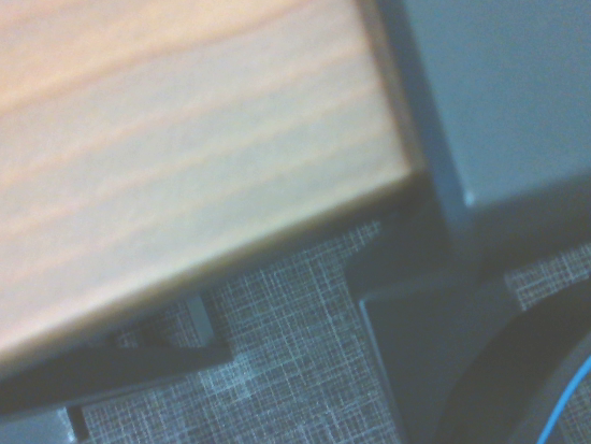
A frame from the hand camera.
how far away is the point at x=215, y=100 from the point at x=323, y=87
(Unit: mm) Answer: Straight line: 11 millimetres.
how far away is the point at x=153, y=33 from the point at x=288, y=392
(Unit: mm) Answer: Straight line: 853 millimetres.
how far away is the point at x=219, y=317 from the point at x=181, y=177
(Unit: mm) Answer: Straight line: 863 millimetres.
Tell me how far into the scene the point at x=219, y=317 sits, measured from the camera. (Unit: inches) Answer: The depth is 36.0 inches.
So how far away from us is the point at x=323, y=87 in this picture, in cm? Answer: That's 6.9 centimetres.
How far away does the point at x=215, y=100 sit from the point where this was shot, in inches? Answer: It's roughly 2.7 inches from the lens.
